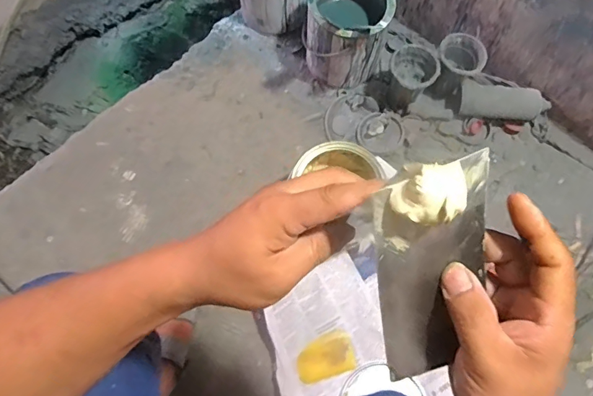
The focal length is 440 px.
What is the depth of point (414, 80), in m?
0.870
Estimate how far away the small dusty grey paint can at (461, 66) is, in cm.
93.6
